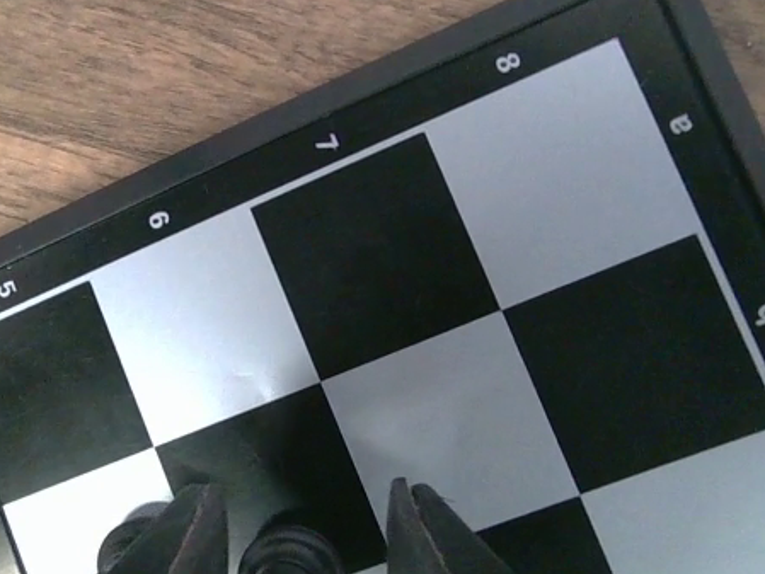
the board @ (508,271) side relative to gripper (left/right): right
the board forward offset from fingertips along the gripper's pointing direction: 0.026 m
